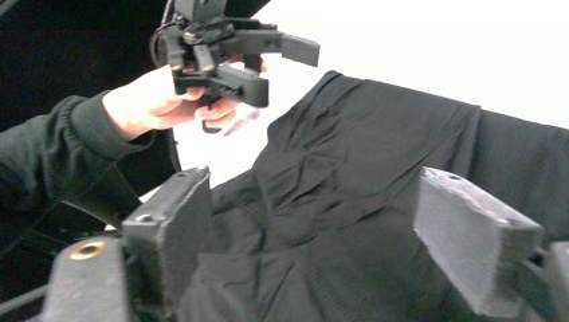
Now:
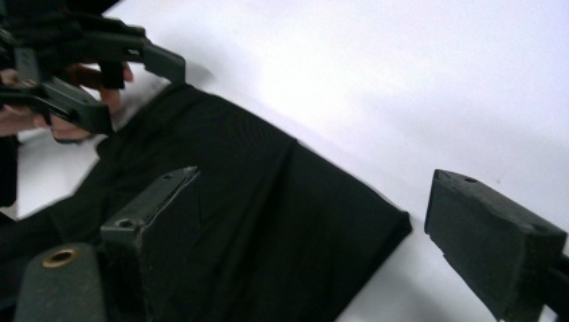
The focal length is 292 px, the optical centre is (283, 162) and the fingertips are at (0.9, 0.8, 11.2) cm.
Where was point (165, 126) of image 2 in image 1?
[332, 107]
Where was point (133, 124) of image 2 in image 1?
[301, 108]
